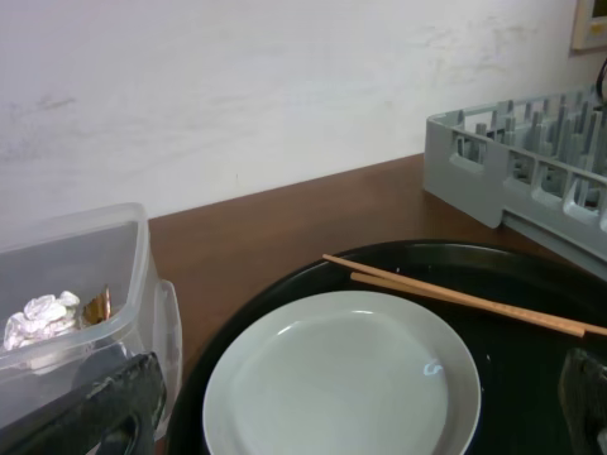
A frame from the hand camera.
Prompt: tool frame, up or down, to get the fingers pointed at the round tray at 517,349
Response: Down

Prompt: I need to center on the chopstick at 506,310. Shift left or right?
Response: Right

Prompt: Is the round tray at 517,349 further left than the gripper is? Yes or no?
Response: No

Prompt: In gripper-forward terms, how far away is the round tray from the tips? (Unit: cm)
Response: 17.8 cm

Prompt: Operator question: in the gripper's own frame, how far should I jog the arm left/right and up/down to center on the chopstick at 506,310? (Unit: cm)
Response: Right: 12.1 cm; down: 14.5 cm

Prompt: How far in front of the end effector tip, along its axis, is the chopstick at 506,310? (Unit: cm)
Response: 21.4 cm

